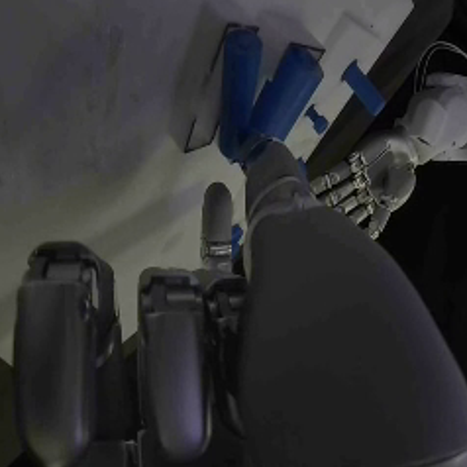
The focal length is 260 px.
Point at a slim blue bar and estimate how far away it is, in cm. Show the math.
Pixel: (279, 104)
Edges: (268, 83), (305, 105)
Size in the image = √((305 - 268)² + (105 - 83)²) = 43 px
Physical size ≈ 2.0 cm
Depth = focal length · physical size / size in the image = 260 · 2.0 / 43 = 12.1 cm
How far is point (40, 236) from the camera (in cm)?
8.7
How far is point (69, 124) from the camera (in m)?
0.070
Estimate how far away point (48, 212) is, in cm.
8.4
